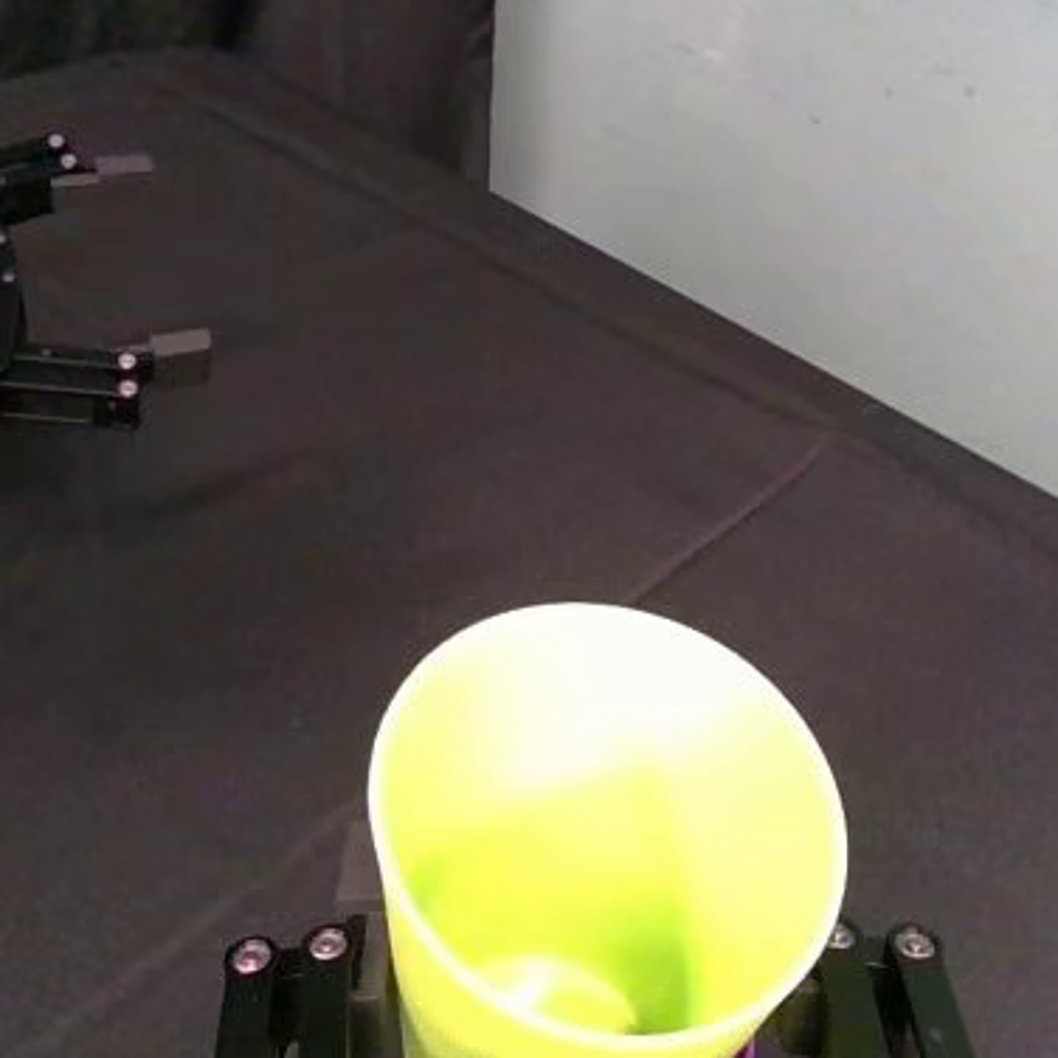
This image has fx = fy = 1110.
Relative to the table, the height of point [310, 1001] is 17.0 centimetres.
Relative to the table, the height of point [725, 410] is 0.0 centimetres.
